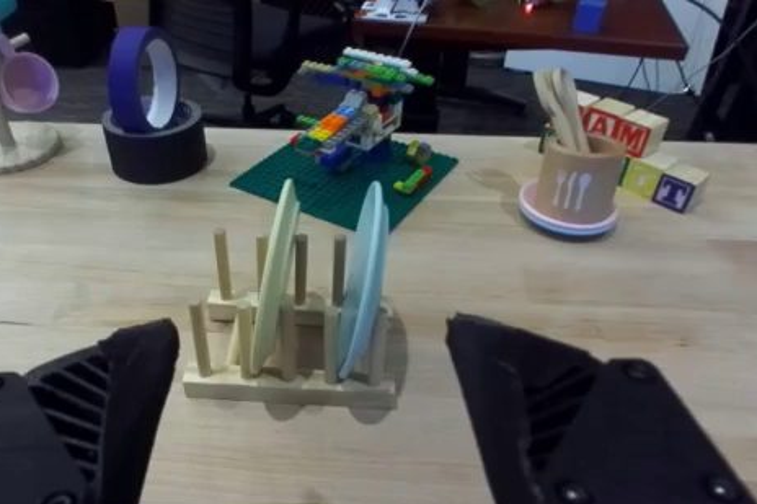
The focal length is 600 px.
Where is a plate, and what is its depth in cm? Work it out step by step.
Location: (361, 302)
Edge pixels: (351, 371), (379, 183)
Apparent size = sqrt((379 - 351)**2 + (371 - 183)**2) = 190 px
Real size ~ 10.0 cm
Depth = focal length * real size / apparent size = 600 * 10.0 / 190 = 31.6 cm
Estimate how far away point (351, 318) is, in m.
0.323
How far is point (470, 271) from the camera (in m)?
0.457
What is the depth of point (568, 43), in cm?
119.1
